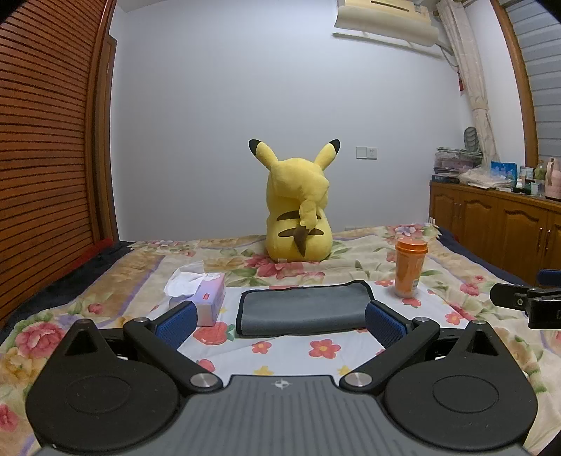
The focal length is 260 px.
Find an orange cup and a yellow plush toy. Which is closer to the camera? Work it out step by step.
Orange cup: pixel (412, 250), depth ~ 54.4 cm
Yellow plush toy: pixel (298, 232), depth ~ 83.8 cm
Comparison: 54.4 < 83.8
Closer to the camera: orange cup
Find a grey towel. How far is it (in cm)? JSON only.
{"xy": [301, 310], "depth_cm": 52.4}
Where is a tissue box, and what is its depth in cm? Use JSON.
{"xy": [209, 296], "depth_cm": 49.8}
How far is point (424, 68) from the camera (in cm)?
163.5
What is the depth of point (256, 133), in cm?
173.6
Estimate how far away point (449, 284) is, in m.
0.652
